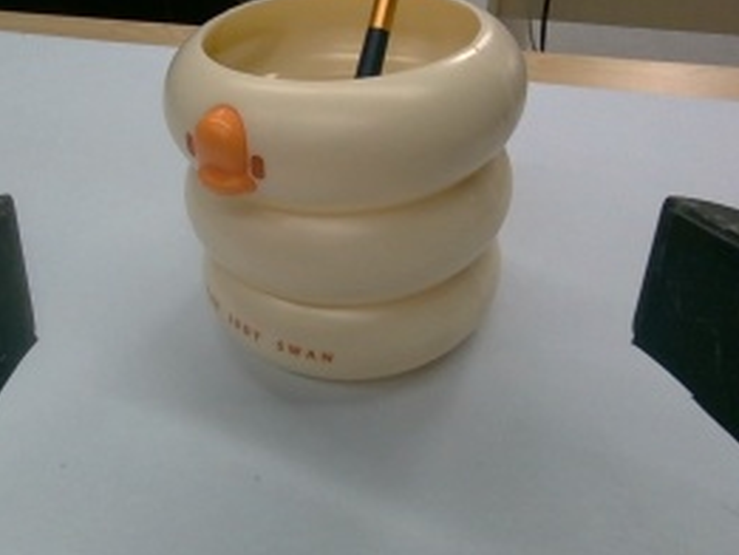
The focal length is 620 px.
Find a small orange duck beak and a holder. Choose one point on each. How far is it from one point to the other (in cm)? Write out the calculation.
Small orange duck beak: at (225, 154), depth: about 14.6 cm
Holder: at (344, 182), depth: about 14.7 cm
Gap in the image plane: about 2.9 cm
Depth gap = 14.7 - 14.6 = 0.1 cm
Distance = sqrt(gap in the image plane^2 + depth gap^2) = sqrt(2.9^2 + 0.1^2) = 2.9 cm
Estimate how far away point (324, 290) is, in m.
0.17
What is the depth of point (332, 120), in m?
0.14
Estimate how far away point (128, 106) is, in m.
0.38
